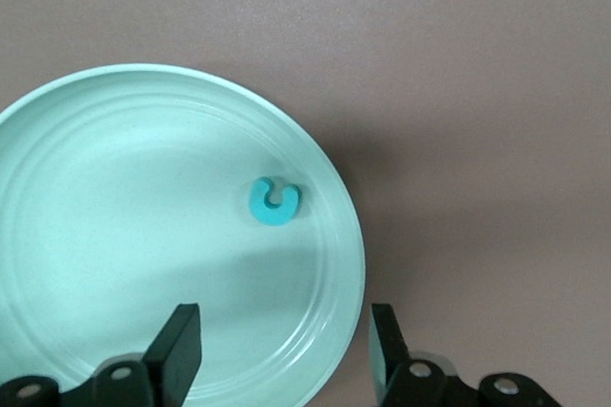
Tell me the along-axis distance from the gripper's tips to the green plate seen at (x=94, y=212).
approx. 6.7 cm
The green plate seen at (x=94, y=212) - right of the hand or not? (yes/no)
no
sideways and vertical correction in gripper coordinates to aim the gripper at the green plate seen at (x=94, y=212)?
left 9.9 cm / up 2.6 cm
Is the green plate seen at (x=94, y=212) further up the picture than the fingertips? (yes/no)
yes
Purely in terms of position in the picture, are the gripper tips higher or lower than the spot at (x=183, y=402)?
higher
